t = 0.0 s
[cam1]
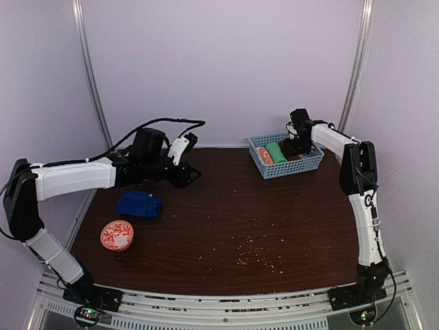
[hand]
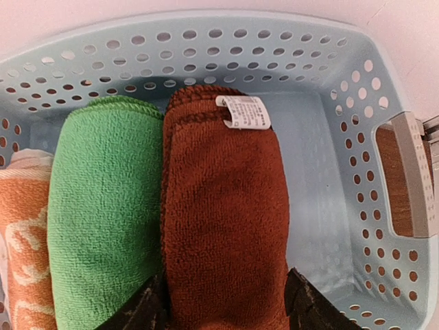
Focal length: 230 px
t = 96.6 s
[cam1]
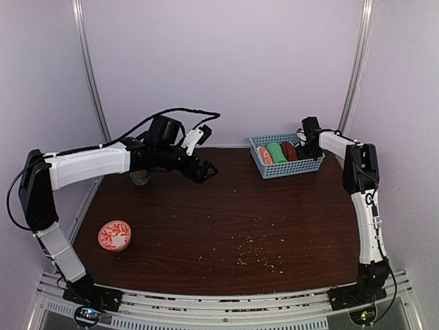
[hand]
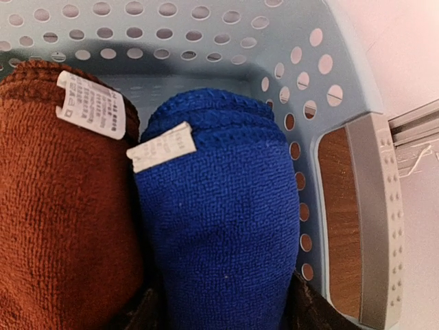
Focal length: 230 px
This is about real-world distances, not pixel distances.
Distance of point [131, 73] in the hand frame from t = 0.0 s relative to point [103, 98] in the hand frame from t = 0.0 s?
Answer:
~36 mm
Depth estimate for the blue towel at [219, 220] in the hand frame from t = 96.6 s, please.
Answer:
~62 mm
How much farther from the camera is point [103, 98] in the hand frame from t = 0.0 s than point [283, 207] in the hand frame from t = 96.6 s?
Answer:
42 mm
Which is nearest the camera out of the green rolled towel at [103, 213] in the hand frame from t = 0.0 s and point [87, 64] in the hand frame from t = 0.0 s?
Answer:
the green rolled towel at [103, 213] in the hand frame from t = 0.0 s
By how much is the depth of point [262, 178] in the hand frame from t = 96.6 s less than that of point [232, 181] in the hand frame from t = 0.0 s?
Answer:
33 mm
